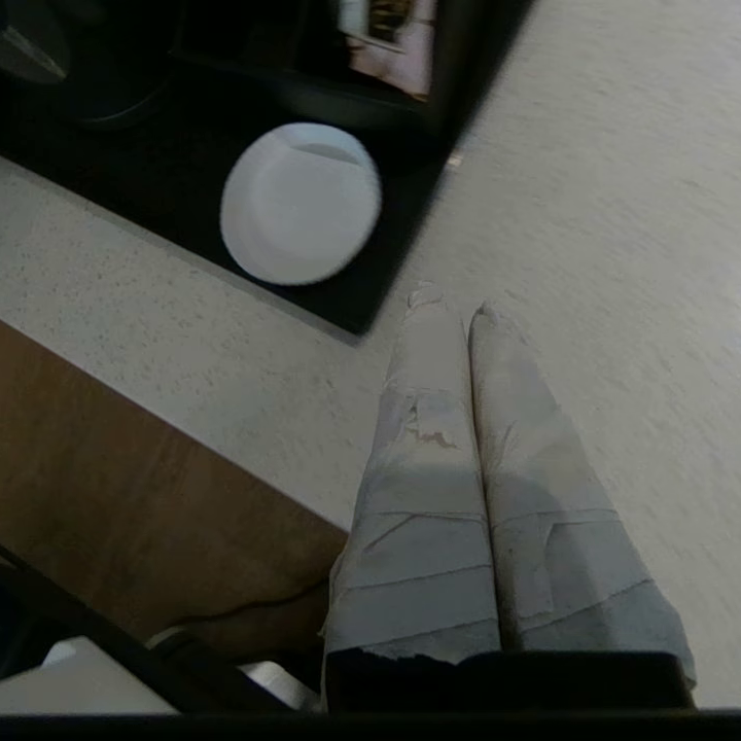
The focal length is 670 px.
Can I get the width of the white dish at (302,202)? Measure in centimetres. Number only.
10.2
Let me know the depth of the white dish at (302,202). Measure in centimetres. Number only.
41.3
